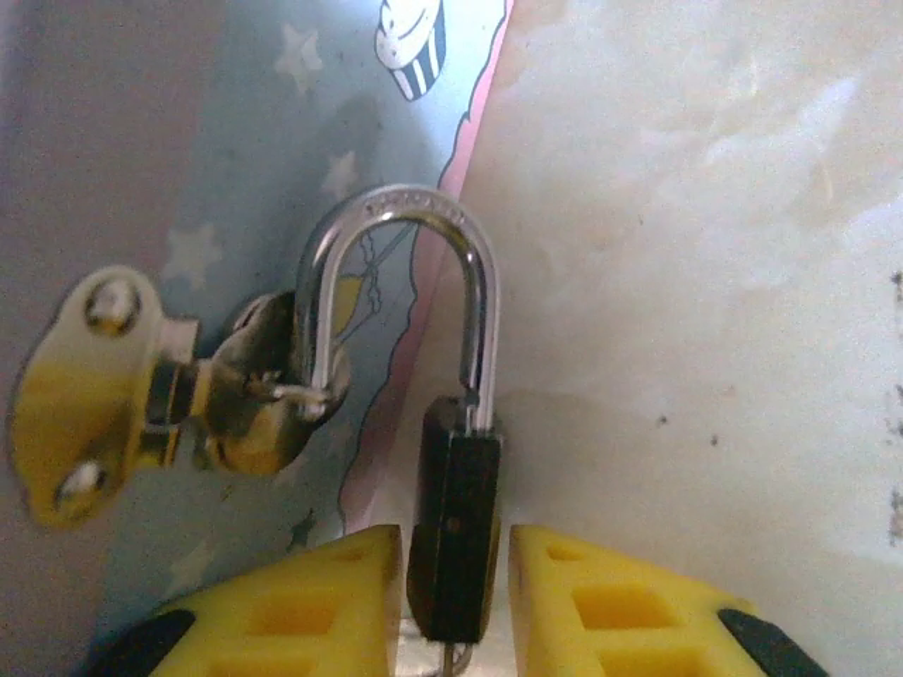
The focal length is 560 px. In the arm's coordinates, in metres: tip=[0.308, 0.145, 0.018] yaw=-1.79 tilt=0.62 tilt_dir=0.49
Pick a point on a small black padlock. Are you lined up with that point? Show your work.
Small black padlock: pixel (455, 523)
Spot straight below the gripper: (455, 554)
Offset right in the picture ≈ 0.006 m
Offset up in the picture ≈ 0.010 m
Picture right, in the arm's axes = (cos(yaw), sin(yaw)) = (cos(-1.79), sin(-1.79)) = (-0.217, -0.976)
Picture up, in the arm's axes = (-sin(yaw), cos(yaw)) = (0.976, -0.217)
Move = offset right * picture right + offset up * picture up = 0.006 * (-0.217, -0.976) + 0.010 * (0.976, -0.217) = (0.008, -0.008) m
Target = tip + move = (0.308, 0.145) + (0.008, -0.008) = (0.316, 0.137) m
Length of the move = sqrt(0.008^2 + (-0.008)^2) = 0.011 m
Lined up (within 0.02 m)? 0.011 < 0.02, so yes
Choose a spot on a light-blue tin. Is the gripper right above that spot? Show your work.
Light-blue tin: pixel (284, 127)
Spot straight below the gripper: (455, 554)
Offset right in the picture ≈ -0.004 m
Offset up in the picture ≈ 0.059 m
Picture right, in the arm's axes = (cos(yaw), sin(yaw)) = (cos(-1.79), sin(-1.79)) = (-0.217, -0.976)
Picture up, in the arm's axes = (-sin(yaw), cos(yaw)) = (0.976, -0.217)
Move = offset right * picture right + offset up * picture up = -0.004 * (-0.217, -0.976) + 0.059 * (0.976, -0.217) = (0.058, -0.009) m
Target = tip + move = (0.308, 0.145) + (0.058, -0.009) = (0.366, 0.136) m
Length of the move = sqrt(0.058^2 + (-0.009)^2) = 0.059 m
Lined up (within 0.02 m)? 0.059 >= 0.02, so no
